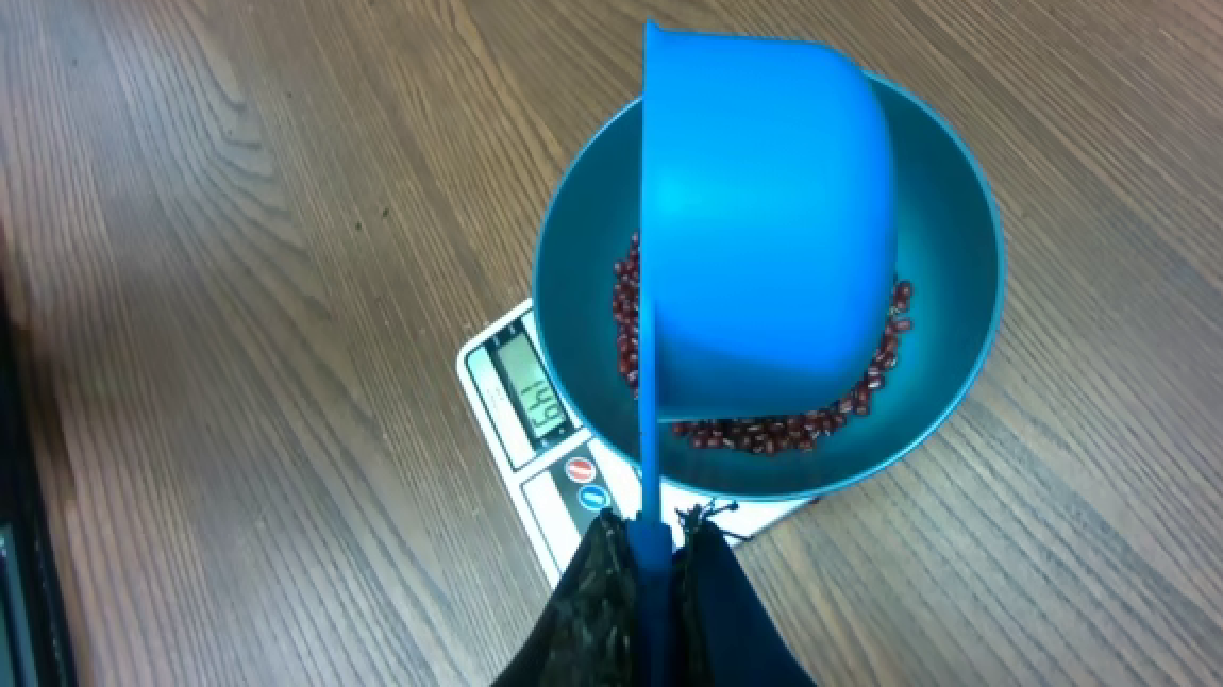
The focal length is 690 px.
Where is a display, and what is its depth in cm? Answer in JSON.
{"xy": [537, 398], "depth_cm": 34.1}
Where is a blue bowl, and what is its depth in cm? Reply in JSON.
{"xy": [951, 258], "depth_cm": 26.2}
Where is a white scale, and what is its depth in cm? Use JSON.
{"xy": [568, 477], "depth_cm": 32.5}
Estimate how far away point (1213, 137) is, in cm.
32.6
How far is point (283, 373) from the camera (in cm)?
39.6
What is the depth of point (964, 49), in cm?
36.7
